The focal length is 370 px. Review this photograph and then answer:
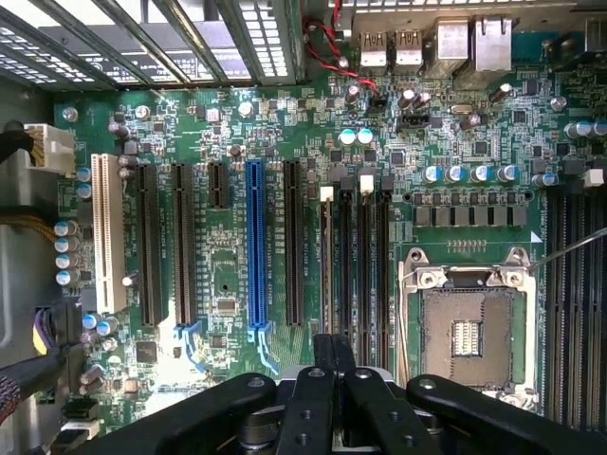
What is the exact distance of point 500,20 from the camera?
0.17m

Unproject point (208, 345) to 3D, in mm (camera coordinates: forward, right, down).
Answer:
(214, -54, 66)

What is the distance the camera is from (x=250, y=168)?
202 mm

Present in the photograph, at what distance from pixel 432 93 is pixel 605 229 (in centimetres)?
10.5

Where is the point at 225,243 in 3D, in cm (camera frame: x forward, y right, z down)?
(21.1, -4.4, 0.6)

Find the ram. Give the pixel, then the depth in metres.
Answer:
(327,256), 0.207 metres

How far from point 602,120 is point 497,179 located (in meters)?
0.06

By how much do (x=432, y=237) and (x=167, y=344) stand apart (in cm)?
16.3

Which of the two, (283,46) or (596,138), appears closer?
(283,46)

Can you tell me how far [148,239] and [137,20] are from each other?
0.359 ft

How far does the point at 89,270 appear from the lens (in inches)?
8.38

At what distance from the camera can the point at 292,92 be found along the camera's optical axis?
0.21 metres

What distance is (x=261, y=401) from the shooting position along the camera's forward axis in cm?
9.8

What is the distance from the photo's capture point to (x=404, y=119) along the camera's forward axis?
199 millimetres

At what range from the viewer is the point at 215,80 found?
20.1 cm

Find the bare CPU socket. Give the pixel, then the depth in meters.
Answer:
(469,331), 0.206 meters

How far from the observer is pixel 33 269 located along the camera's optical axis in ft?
0.66

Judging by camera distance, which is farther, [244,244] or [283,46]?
[244,244]
